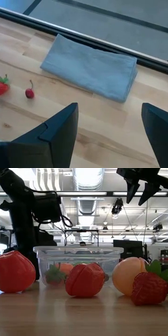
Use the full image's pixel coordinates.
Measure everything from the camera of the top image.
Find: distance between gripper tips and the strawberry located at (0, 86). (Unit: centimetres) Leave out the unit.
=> 35.1
